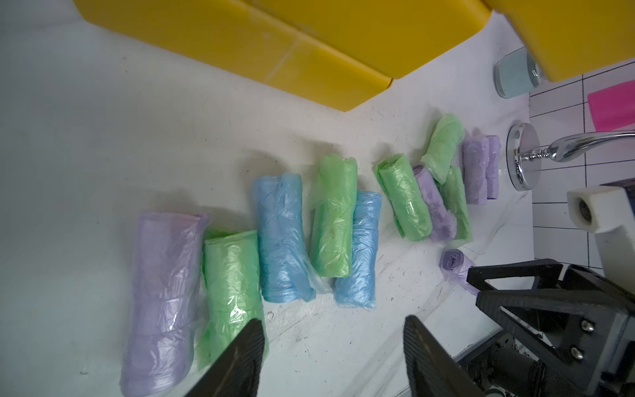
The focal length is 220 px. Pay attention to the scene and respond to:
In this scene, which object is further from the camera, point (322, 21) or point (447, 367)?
point (322, 21)

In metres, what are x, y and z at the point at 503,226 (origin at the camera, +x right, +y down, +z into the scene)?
(0.379, 0.056, 0.482)

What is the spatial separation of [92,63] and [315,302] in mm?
242

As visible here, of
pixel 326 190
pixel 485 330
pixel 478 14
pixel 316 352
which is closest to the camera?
pixel 478 14

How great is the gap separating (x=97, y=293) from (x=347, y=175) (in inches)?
7.64

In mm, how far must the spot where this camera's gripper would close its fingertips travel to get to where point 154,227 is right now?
120

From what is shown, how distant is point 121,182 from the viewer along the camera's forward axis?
14.9 centimetres

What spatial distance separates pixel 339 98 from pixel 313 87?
0.03m

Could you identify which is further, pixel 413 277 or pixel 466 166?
pixel 466 166

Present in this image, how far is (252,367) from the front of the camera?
0.275 ft

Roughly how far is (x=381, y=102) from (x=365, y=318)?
251 millimetres

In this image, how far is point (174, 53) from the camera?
0.543ft

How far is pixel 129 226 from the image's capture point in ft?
0.49

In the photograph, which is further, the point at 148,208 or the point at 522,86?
the point at 522,86

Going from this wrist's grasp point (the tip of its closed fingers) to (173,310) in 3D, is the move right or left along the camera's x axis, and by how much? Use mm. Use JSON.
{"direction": "left", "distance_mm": 98}

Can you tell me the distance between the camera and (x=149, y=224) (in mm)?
136

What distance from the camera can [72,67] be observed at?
13.8cm

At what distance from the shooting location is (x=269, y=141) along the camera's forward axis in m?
0.20

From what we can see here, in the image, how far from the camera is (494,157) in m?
0.39

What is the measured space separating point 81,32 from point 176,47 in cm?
5.1

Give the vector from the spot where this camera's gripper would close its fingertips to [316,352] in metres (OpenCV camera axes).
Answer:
(-0.012, 0.096, 0.132)

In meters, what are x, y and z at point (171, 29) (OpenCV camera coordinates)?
(-0.098, -0.099, 0.139)

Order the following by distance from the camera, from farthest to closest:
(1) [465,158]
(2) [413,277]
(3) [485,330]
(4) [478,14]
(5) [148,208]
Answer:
(3) [485,330] > (1) [465,158] > (2) [413,277] > (5) [148,208] > (4) [478,14]

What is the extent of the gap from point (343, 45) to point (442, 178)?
22.1cm

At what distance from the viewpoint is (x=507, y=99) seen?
0.51 m

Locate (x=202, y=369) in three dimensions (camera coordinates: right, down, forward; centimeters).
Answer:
(-9.6, 12.1, 16.9)

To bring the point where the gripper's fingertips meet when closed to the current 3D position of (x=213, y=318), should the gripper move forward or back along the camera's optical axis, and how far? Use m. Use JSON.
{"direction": "forward", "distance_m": 0.058}
